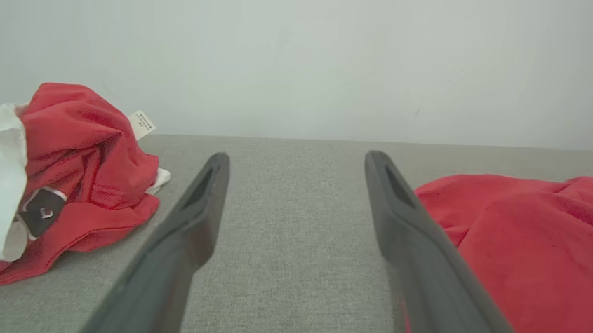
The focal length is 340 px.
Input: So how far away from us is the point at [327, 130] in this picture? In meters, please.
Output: Roughly 0.663 m.
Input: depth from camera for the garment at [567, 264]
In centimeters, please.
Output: It's 24.8 cm away.
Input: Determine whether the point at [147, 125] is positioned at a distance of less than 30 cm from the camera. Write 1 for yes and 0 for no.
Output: 0
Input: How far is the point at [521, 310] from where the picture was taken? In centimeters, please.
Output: Close to 22.1 cm.
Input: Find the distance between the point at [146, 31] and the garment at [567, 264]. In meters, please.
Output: I'd say 0.637 m.
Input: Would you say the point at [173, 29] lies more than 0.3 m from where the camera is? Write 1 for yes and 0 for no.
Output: 1
